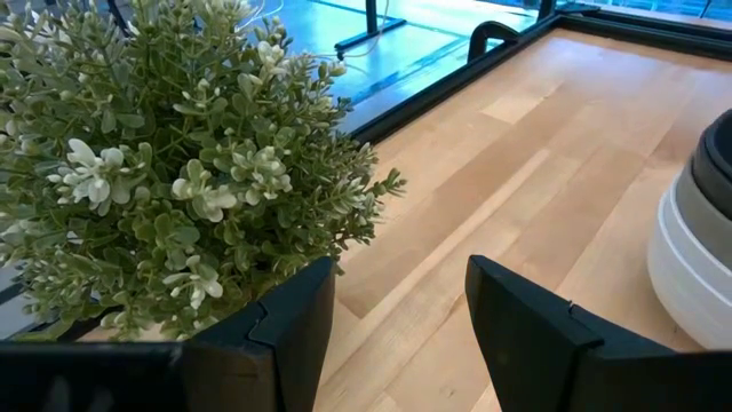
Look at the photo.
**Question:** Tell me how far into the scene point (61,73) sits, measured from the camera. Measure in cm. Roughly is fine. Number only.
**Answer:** 13

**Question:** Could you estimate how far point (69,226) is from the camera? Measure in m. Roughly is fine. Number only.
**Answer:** 0.15

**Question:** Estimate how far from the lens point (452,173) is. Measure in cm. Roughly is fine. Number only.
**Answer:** 40

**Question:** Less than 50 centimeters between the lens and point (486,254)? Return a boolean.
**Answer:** true

